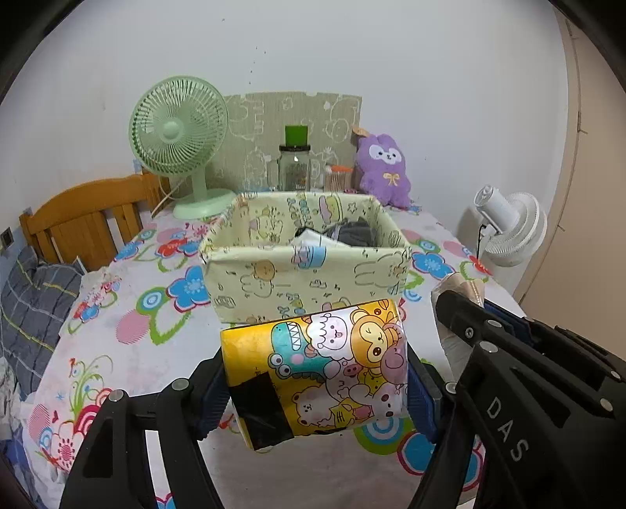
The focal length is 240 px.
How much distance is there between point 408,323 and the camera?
265 mm

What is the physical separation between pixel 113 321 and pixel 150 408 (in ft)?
0.922

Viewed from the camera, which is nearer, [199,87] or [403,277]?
[403,277]

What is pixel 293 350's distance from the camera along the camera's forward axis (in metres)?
0.088

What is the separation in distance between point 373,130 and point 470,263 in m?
0.461

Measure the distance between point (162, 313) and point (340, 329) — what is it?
26.8cm

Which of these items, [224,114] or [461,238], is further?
[461,238]

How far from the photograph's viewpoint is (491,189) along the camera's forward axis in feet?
1.887

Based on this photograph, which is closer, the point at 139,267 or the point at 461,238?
the point at 139,267

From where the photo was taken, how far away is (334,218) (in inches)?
13.23

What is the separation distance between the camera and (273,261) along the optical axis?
0.661 ft

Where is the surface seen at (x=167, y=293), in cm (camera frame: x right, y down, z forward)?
(-20.7, 2.8, 29.1)

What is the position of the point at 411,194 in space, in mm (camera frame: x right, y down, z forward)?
(316, -260, 721)

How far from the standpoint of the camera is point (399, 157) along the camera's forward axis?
55.8cm

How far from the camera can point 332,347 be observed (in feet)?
0.294

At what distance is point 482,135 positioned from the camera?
0.595 m

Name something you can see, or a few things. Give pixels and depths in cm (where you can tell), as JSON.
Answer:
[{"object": "purple plush", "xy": [385, 168], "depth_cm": 54.0}, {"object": "yellow cartoon-print tissue pack", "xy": [317, 368], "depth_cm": 8.7}, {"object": "green fan", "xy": [178, 132], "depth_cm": 33.9}, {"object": "wooden chair", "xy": [90, 219]}, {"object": "glass jar", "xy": [294, 166]}, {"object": "pale green fabric box", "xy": [305, 282], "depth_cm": 21.9}]

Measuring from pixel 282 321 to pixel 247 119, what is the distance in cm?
64.3
